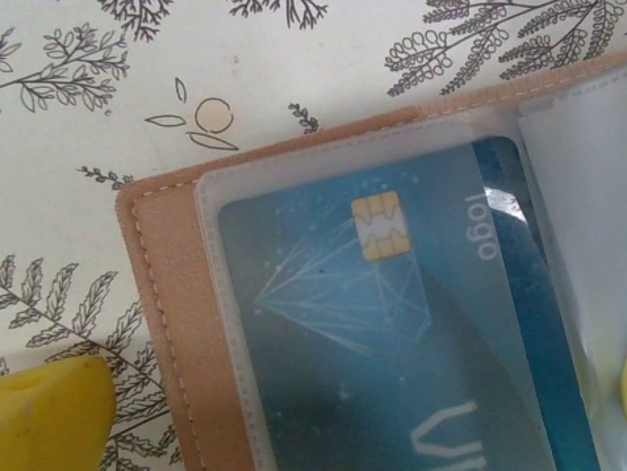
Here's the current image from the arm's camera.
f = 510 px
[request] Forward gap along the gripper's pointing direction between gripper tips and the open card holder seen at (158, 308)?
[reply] Looks like 0.9 cm.
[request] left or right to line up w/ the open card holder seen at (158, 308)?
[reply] I'm going with left.
